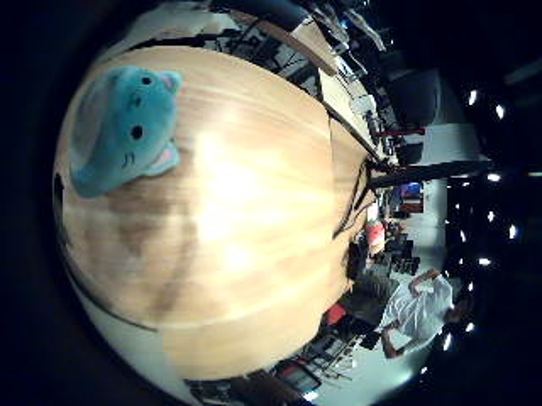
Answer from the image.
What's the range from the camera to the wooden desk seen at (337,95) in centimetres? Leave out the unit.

45.9

